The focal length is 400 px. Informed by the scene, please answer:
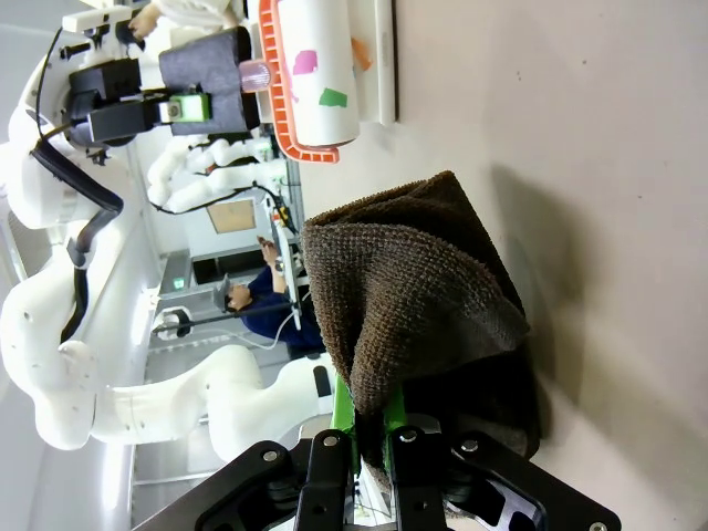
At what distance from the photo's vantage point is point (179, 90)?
0.968 feet

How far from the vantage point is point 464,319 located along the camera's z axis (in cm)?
12.1

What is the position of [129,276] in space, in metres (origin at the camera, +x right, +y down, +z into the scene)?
(-2.569, 0.032, 4.148)

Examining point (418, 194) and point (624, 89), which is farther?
point (418, 194)

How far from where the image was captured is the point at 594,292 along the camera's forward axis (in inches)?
5.10

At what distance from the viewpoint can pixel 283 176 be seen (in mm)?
1935

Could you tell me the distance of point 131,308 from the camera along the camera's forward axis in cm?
396.7

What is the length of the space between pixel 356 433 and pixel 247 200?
279.3cm

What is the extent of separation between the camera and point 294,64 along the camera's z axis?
0.235 metres

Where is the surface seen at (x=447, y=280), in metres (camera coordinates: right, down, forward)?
(0.027, 0.002, 0.115)

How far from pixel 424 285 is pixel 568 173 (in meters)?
0.073

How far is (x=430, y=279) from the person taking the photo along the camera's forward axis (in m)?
0.115

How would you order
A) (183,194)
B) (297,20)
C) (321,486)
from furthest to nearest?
1. (183,194)
2. (297,20)
3. (321,486)

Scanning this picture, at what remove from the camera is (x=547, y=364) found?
0.536ft

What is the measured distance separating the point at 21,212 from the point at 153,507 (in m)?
3.264

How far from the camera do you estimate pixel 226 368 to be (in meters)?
0.720

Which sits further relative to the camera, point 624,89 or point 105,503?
point 105,503

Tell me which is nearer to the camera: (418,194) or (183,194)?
(418,194)

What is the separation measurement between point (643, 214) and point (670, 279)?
0.022 m

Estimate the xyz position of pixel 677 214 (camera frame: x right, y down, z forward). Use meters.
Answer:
(0.093, -0.017, 0.088)

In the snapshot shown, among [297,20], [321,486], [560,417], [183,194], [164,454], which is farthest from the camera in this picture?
[164,454]

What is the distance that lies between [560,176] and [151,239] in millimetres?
5778

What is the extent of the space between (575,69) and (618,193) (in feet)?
0.149
